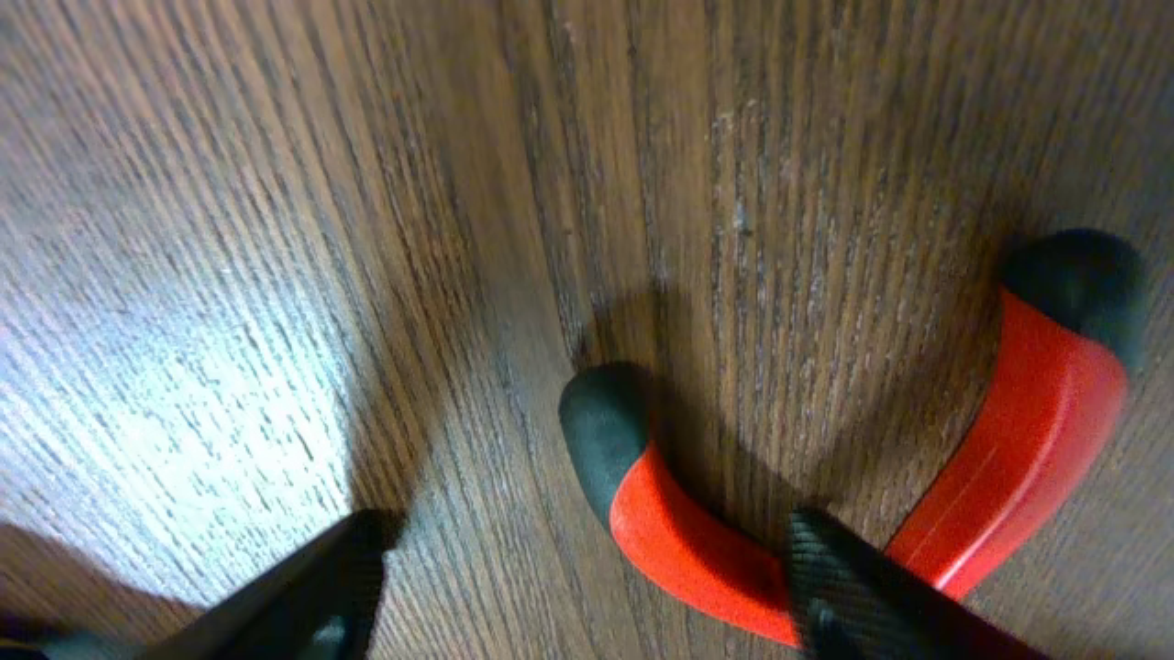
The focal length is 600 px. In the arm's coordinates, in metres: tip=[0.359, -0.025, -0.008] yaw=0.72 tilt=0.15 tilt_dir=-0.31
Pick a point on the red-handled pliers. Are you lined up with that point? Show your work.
Red-handled pliers: pixel (1074, 275)
Going straight down, the gripper lands at: (581, 515)
Gap right in the picture ≈ 0.055 m
Gap up in the picture ≈ 0.049 m
Picture right, in the arm's axes = (cos(yaw), sin(yaw)) = (cos(0.72), sin(0.72)) = (0.752, 0.659)
Picture up, in the arm's axes = (-sin(yaw), cos(yaw)) = (-0.659, 0.752)
Move = gap right × picture right + gap up × picture up = 0.055 × (0.752, 0.659) + 0.049 × (-0.659, 0.752) = (0.009, 0.073) m
New position = tip + move = (0.359, -0.025) + (0.009, 0.073) = (0.368, 0.048) m
Length of the move = √(0.009² + 0.073²) = 0.074 m
Lined up (within 0.02 m)? 0.074 ≥ 0.02, so no
